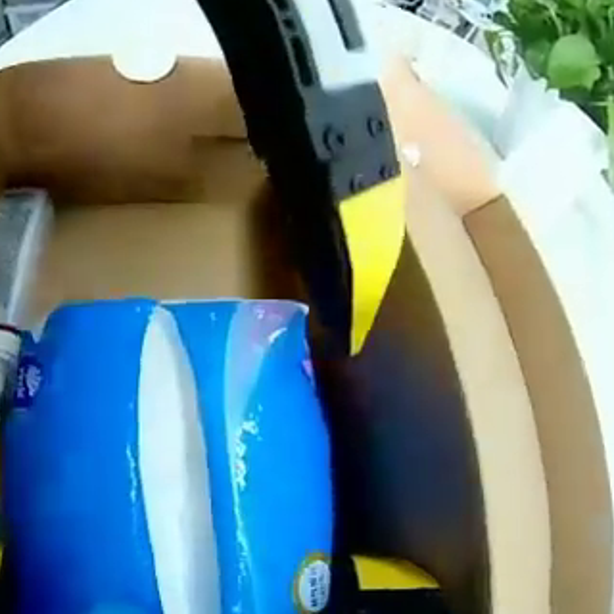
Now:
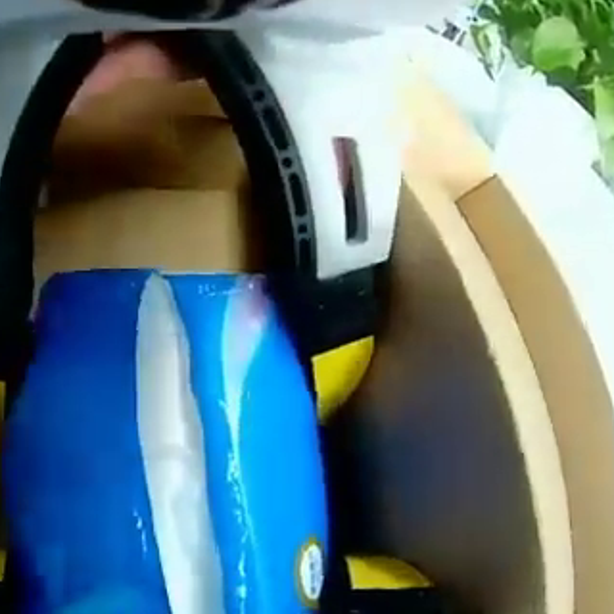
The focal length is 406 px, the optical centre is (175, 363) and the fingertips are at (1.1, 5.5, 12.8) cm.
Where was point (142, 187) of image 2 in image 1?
[145, 201]
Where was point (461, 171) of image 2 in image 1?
[467, 186]
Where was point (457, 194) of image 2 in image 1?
[463, 210]
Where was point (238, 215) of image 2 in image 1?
[249, 231]
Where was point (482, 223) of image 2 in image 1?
[485, 239]
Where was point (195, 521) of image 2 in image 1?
[194, 543]
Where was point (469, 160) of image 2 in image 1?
[475, 173]
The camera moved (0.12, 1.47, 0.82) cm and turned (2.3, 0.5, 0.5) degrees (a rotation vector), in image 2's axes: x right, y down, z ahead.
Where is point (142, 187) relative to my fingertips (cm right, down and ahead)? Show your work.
In image 1: (145, 201)
Lens distortion: too large to triangulate
Depth ≈ 20.1 cm
Right of the camera ≈ -1.7 cm
Down from the camera ≈ -9.4 cm
From the fingertips = (right, down, depth) - fingertips = (-1.7, -9.4, 20.1) - (1.1, 5.5, 12.8) = (-2.8, -14.9, 7.3) cm
Would the fingertips close on that exact spot? no
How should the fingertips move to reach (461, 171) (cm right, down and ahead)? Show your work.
In image 1: (467, 186)
Lens distortion: too large to triangulate
Depth ≈ 18.2 cm
Right of the camera ≈ 17.5 cm
Down from the camera ≈ -11.8 cm
From the fingertips = (right, down, depth) - fingertips = (17.5, -11.8, 18.2) - (1.1, 5.5, 12.8) = (16.4, -17.3, 5.4) cm
Would the fingertips close on that exact spot? no
